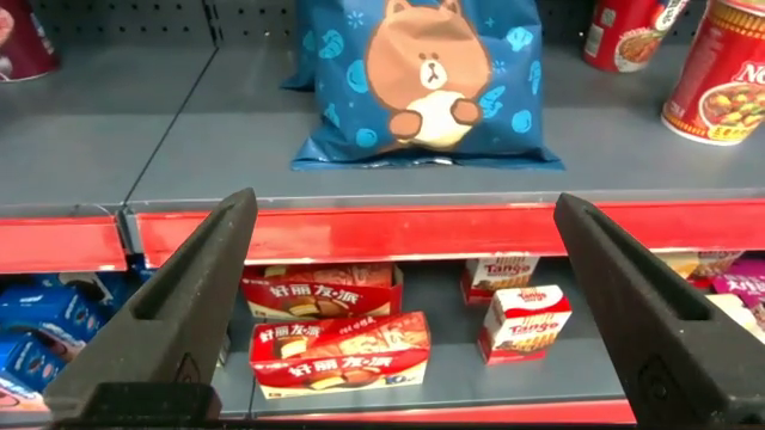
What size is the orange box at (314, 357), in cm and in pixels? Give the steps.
Physical size ~ 24.3 cm
Opposite edges: (251, 362), (429, 348)
Size in pixels = sqrt((429 - 251)**2 + (362 - 348)**2) = 179 px
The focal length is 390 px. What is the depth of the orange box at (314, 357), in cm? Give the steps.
Depth = focal length * physical size / size in pixels = 390 * 24.3 / 179 = 52.9 cm
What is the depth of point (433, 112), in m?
0.28
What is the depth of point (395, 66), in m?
0.27
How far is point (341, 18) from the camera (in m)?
0.26
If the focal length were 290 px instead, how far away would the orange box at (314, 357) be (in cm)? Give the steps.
Depth = focal length * physical size / size in pixels = 290 * 24.3 / 179 = 39.4 cm
